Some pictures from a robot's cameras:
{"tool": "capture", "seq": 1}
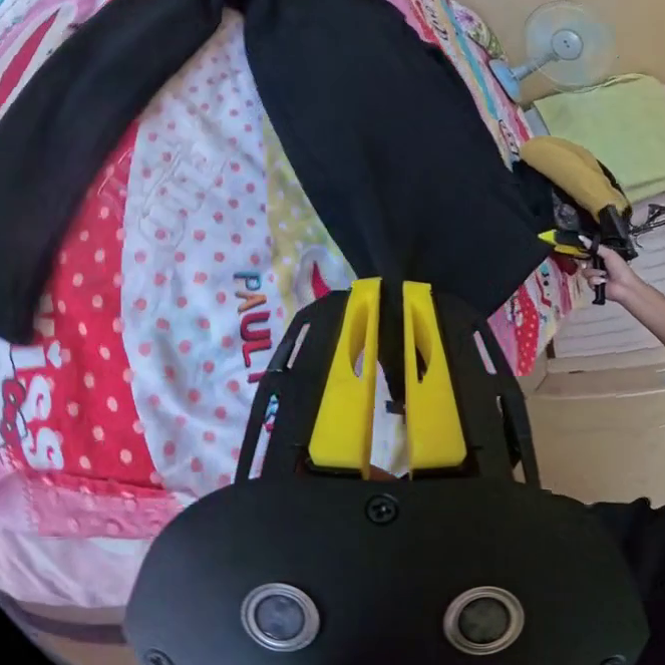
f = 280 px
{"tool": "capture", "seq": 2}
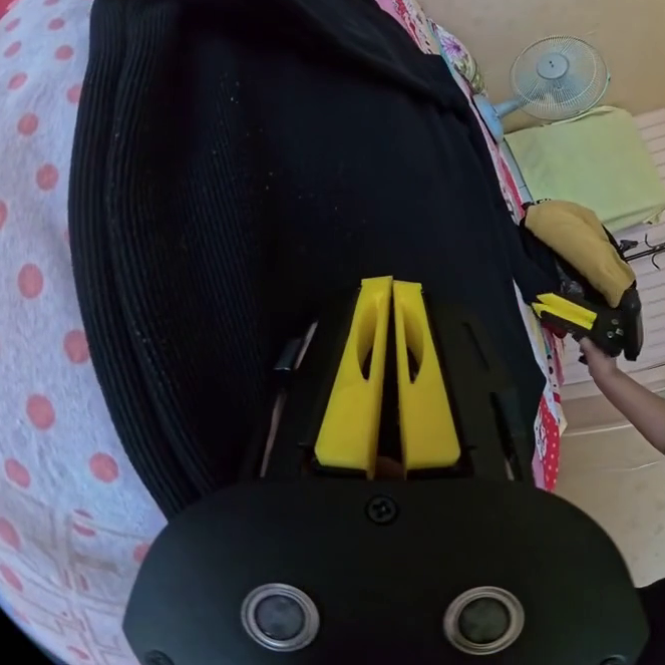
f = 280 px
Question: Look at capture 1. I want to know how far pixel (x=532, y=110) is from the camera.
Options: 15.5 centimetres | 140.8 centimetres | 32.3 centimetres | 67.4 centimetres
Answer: 140.8 centimetres

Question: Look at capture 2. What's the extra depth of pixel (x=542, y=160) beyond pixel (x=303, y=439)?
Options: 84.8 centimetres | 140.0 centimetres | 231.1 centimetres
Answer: 140.0 centimetres

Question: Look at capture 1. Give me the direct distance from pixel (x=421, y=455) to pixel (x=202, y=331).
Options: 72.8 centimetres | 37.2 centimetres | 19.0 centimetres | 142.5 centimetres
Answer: 19.0 centimetres

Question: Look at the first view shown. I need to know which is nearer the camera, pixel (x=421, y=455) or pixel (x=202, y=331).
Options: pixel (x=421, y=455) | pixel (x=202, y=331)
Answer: pixel (x=421, y=455)

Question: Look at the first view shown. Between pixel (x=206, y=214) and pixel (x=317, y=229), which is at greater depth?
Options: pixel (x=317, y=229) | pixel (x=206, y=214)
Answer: pixel (x=317, y=229)

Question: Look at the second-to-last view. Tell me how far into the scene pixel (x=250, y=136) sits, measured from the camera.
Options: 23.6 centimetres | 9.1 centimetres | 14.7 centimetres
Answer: 23.6 centimetres

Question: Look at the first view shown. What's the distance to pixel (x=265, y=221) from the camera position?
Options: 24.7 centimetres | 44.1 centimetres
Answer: 24.7 centimetres

